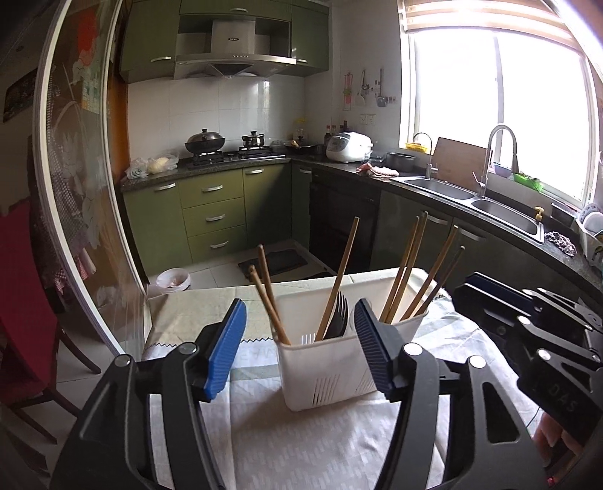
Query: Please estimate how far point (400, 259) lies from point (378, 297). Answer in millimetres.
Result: Looks like 951 millimetres.
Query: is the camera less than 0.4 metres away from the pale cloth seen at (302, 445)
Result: yes
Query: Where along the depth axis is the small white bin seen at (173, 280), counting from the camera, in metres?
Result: Roughly 1.420 metres from the viewpoint.
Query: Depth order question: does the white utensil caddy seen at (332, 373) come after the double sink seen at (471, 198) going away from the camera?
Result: no
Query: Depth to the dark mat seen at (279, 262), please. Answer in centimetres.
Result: It's 185.9 centimetres away.
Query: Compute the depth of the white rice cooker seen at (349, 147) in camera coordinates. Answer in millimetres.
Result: Maybe 1425 millimetres.
